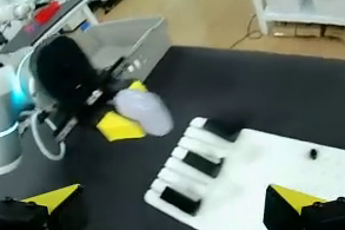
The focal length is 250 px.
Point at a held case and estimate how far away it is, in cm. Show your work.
Location: (141, 110)
Opposite edges: (119, 91), (171, 128)
Span in pixels = √((171 - 119)² + (128 - 91)²) = 64 px
True span ≈ 5.8 cm
Distance from the camera = focal length · true span / span in pixels = 250 · 5.8 / 64 = 22.7 cm
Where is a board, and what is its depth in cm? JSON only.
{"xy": [316, 169], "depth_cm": 27.2}
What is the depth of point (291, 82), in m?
0.389
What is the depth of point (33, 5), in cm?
145.3
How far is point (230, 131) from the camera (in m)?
0.335
